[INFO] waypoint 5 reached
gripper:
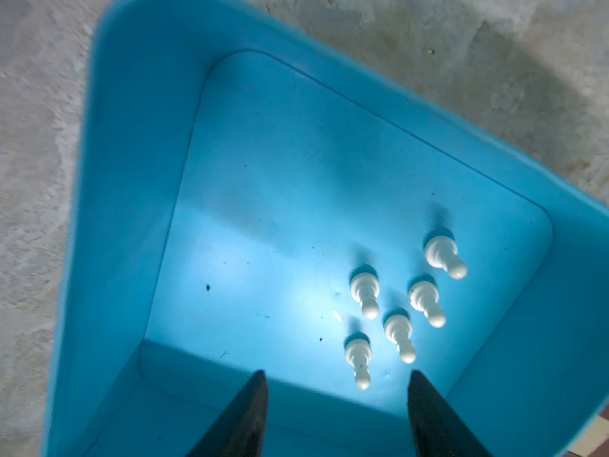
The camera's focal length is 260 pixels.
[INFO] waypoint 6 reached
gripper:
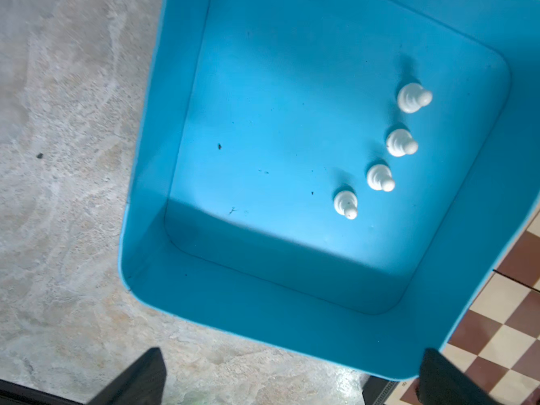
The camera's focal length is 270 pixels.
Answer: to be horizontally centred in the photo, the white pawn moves left.
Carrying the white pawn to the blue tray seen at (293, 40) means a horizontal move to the left in the frame.
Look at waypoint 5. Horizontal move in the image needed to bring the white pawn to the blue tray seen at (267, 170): left.
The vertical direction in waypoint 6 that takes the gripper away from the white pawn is down.
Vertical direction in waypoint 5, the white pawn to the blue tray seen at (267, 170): up.
